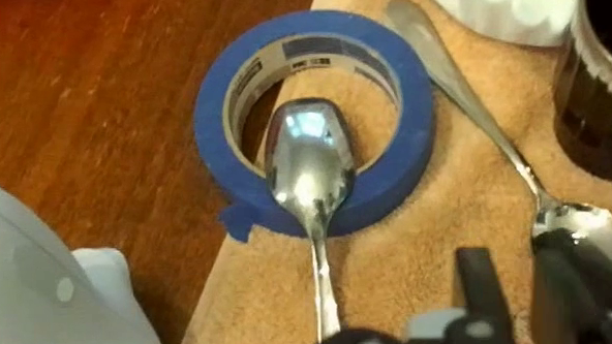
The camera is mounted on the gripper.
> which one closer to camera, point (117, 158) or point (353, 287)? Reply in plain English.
Between point (117, 158) and point (353, 287), the one more in the foreground is point (353, 287).
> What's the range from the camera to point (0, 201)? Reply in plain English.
In this image, the depth of point (0, 201) is roughly 0.234 m.
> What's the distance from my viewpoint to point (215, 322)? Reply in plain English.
The camera sees point (215, 322) at a depth of 0.329 m.
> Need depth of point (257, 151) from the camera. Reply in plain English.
The distance between the camera and point (257, 151) comes out to 0.368 m.
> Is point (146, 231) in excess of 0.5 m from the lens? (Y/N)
N
